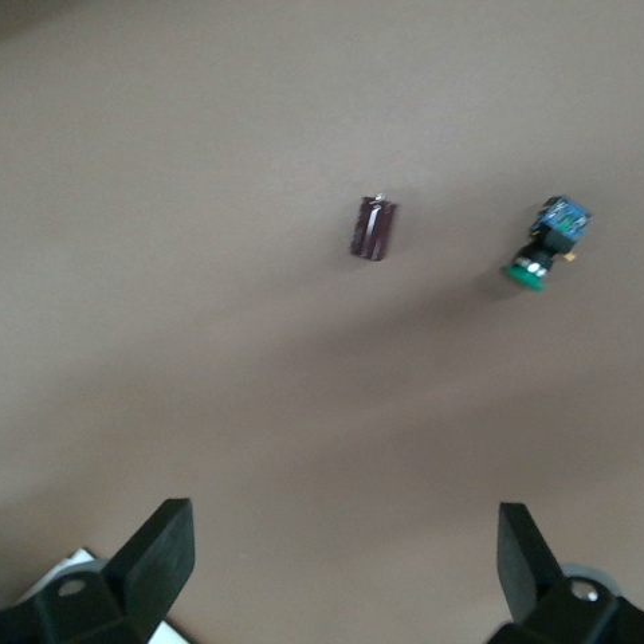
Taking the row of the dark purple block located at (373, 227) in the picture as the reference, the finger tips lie below it.
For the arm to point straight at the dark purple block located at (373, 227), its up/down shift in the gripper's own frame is 10.9 centimetres up.
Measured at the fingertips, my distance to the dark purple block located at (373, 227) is 31.3 centimetres.
